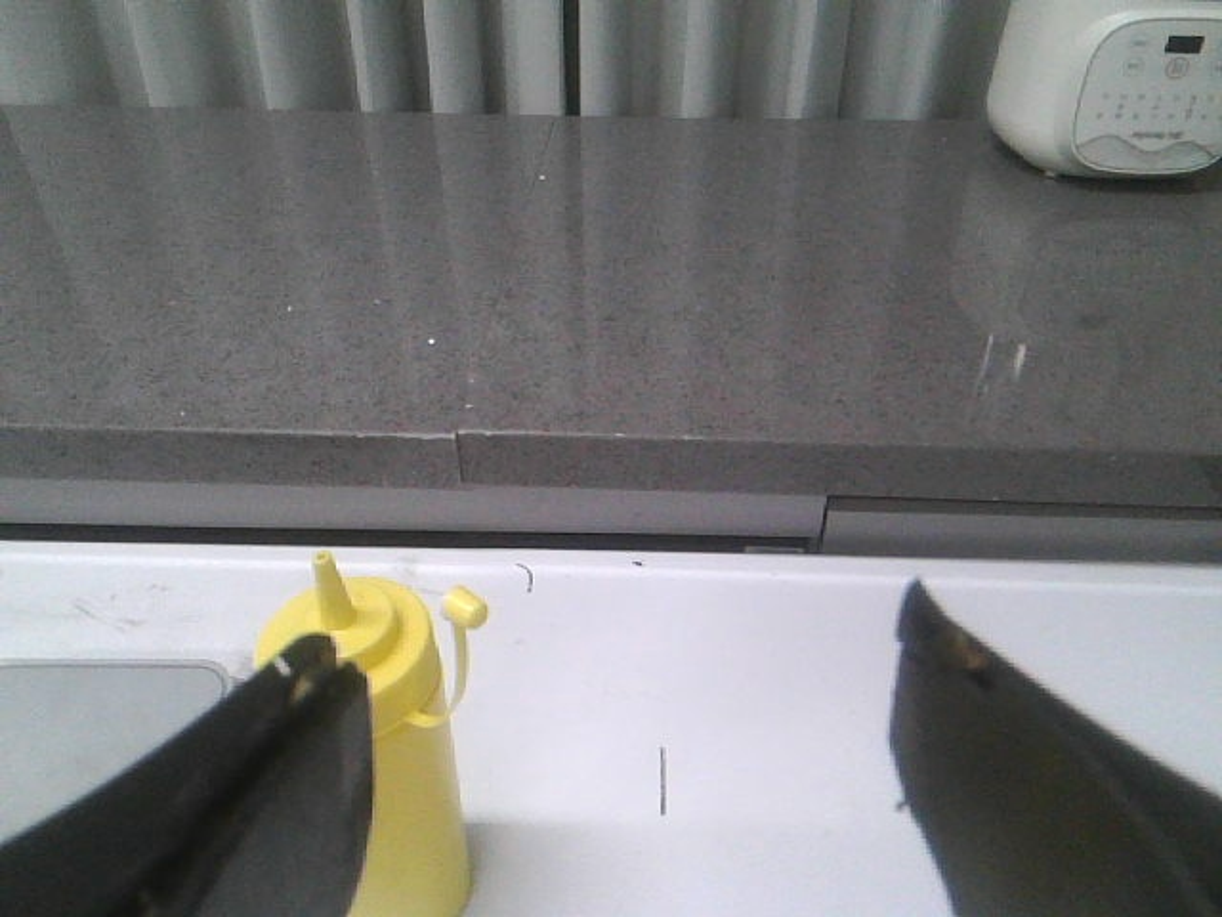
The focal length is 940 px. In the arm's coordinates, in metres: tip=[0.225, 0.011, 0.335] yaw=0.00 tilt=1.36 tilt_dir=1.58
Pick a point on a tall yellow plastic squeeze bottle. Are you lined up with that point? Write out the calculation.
Tall yellow plastic squeeze bottle: pixel (417, 870)
Where the gripper would land if lowered straight down: below the image
Gap right in the image ≈ -0.088 m
Gap up in the image ≈ 0.136 m
Image right, in the arm's axes = (cos(yaw), sin(yaw)) = (cos(0.00), sin(0.00)) = (1.000, 0.000)
Image up, in the arm's axes = (-sin(yaw), cos(yaw)) = (0.000, 1.000)
Move = gap right · image right + gap up · image up = -0.088 · (1.000, 0.000) + 0.136 · (0.000, 1.000) = (-0.088, 0.136) m
Goal = tip + move = (0.225, 0.011) + (-0.088, 0.136) = (0.137, 0.147) m
Distance to move = √((-0.088)² + 0.136²) = 0.162 m
Lined up (within 0.02 m)? 0.162 ≥ 0.02, so no
